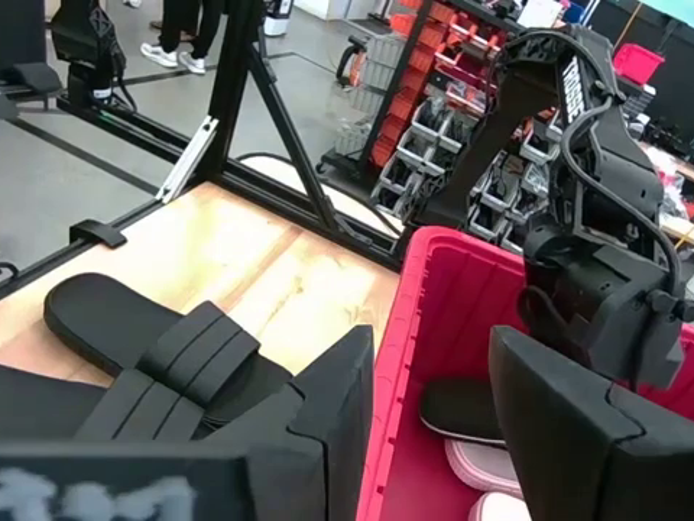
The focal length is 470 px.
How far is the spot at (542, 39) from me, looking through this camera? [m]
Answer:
Roughly 0.45 m.
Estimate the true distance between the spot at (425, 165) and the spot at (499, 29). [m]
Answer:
Roughly 0.71 m.
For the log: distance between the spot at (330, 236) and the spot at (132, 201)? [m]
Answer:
roughly 1.58 m
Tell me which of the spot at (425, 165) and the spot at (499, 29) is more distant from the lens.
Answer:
The spot at (425, 165) is deeper.
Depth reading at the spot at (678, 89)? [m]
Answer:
3.57 m, roughly.
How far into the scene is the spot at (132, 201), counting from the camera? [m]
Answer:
About 2.07 m.
